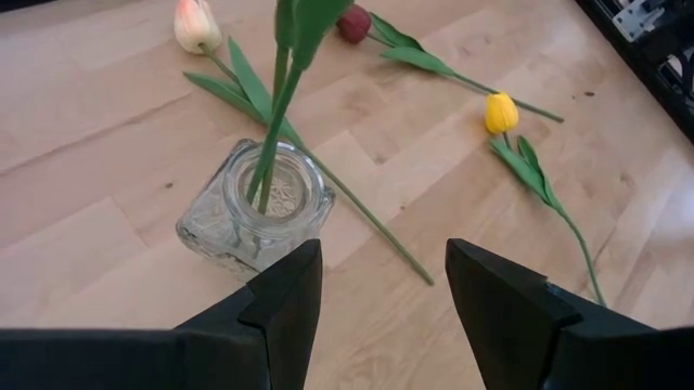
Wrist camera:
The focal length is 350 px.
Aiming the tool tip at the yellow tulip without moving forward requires 153 millimeters right and 13 millimeters up.
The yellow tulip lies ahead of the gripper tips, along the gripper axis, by 298 millimeters.
